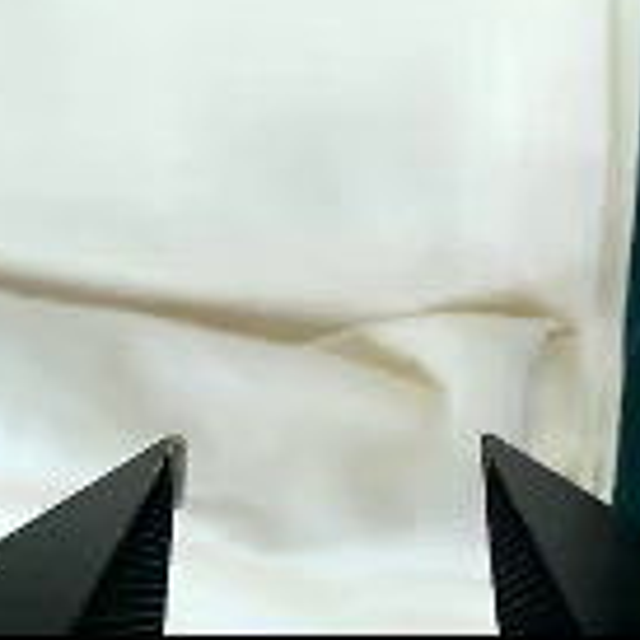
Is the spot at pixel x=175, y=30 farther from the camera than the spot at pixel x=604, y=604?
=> Yes.
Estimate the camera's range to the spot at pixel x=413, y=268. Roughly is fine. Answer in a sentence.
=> It's roughly 222 millimetres from the lens.
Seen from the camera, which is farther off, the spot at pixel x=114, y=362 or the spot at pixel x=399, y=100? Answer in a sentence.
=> The spot at pixel x=114, y=362 is more distant.
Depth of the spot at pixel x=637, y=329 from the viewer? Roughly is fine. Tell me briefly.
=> 218 millimetres, roughly.
